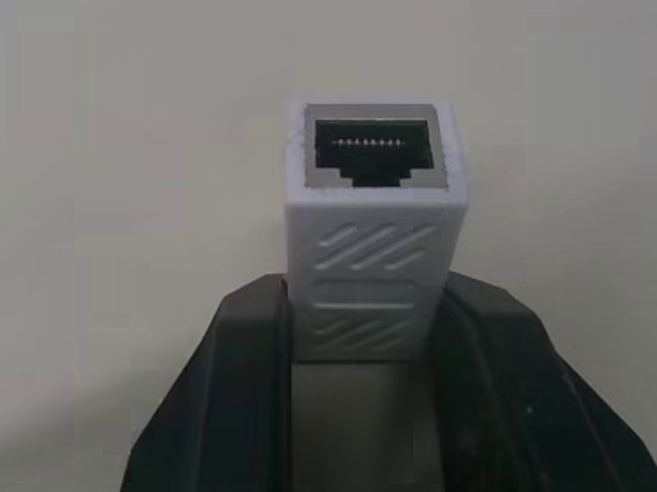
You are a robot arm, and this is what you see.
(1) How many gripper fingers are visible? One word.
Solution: Two
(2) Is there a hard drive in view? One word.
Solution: No
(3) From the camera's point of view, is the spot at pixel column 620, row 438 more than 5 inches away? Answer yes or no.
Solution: no
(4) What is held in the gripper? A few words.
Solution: A white network coupler
